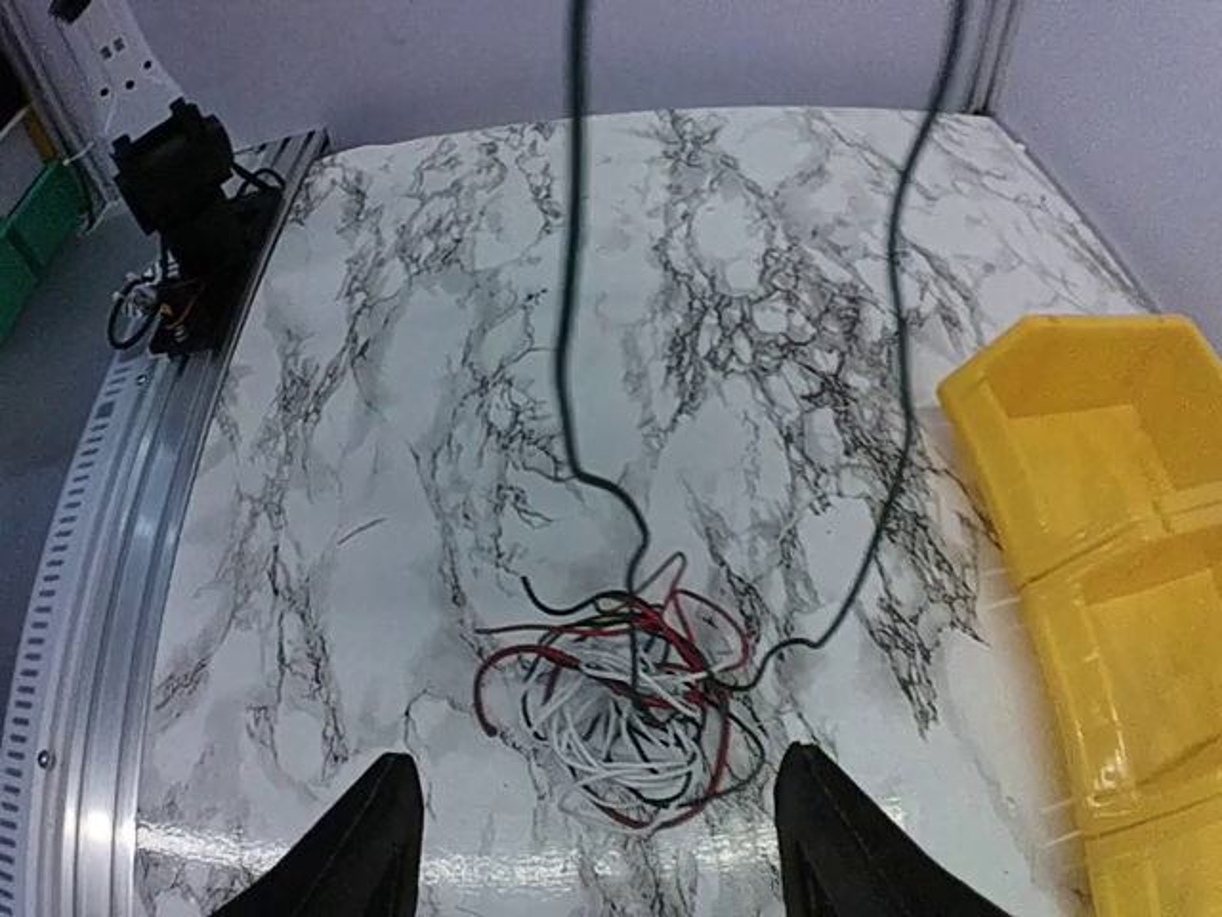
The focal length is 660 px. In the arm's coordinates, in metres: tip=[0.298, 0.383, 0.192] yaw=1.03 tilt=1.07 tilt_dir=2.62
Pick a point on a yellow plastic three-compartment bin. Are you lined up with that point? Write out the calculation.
Yellow plastic three-compartment bin: at (1089, 419)
Spot straight below the gripper: (618, 833)
Offset right in the image ≈ 0.303 m
Offset up in the image ≈ 0.193 m
Image right, in the arm's axes = (cos(yaw), sin(yaw)) = (cos(1.03), sin(1.03)) = (0.515, 0.857)
Image up, in the arm's axes = (-sin(yaw), cos(yaw)) = (-0.857, 0.515)
Move = offset right * image right + offset up * image up = 0.303 * (0.515, 0.857) + 0.193 * (-0.857, 0.515) = (-0.009, 0.359) m
New position = tip + move = (0.298, 0.383) + (-0.009, 0.359) = (0.289, 0.742) m
Distance to move = sqrt((-0.009)^2 + 0.359^2) = 0.359 m
Lined up (within 0.02 m)? 0.359 >= 0.02, so no
